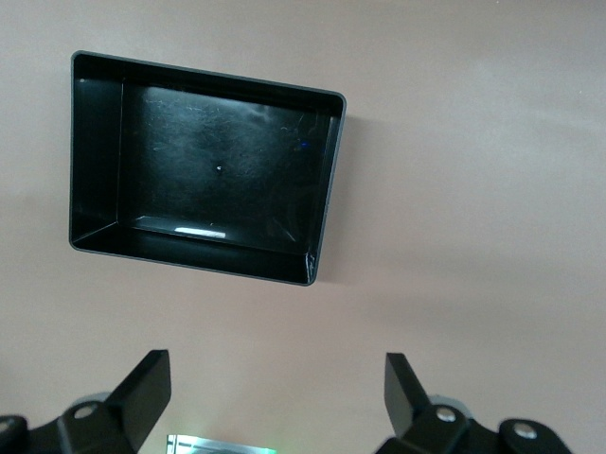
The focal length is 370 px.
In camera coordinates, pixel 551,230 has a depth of 55.7cm.
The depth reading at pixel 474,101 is 51.8cm.
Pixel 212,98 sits 52.0cm from the camera.
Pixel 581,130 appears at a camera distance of 52.4cm.
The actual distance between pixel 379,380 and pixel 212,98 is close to 52.2cm.
